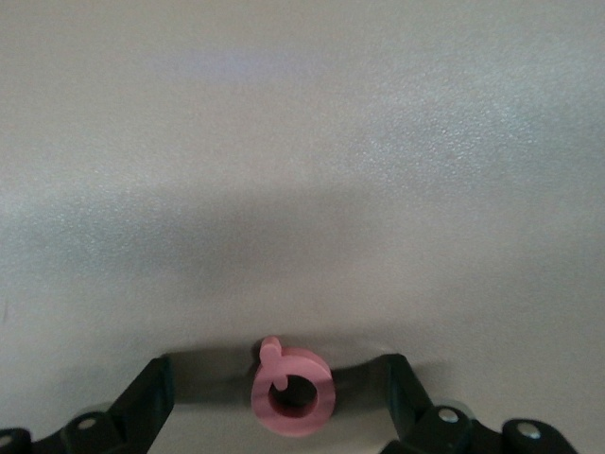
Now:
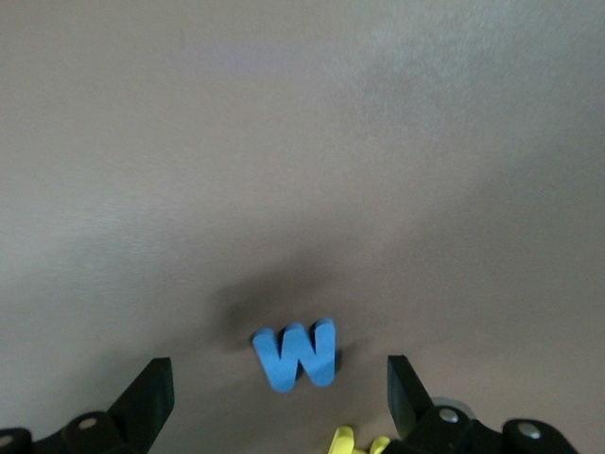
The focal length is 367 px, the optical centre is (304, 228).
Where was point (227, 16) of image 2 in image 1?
[61, 299]
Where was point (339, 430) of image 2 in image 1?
out of view
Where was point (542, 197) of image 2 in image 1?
out of view
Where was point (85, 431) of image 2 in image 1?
on the gripper
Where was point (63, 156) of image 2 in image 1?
out of view
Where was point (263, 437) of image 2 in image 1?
out of view
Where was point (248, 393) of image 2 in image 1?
out of view
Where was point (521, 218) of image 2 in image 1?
out of view
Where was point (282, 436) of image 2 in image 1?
out of view
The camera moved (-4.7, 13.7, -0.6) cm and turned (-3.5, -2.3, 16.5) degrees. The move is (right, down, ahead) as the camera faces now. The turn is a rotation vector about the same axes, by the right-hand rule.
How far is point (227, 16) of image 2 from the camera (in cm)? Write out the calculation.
Match in image 1: (61, 299)
Lens distortion: small
Corrected for the turn = (61, 299) rotated by (3.5, 2.3, -16.5) degrees = (110, 336)
Shift in y = 336 − 16 = 320 px
Pixels from centre = 336 − 228 = 108 px
Depth = (focal length × move down − pixels from centre × move ahead) / shift = (367 × 13.7 − 108 × (-0.6)) / 320 = (5027.9 − (-64.8)) / 320 = 5092.7 / 320 = 15.9 cm
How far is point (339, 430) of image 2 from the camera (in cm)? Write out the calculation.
Match in image 1: out of view, so can't triangulate
Estimated depth ≈ 18.5 cm
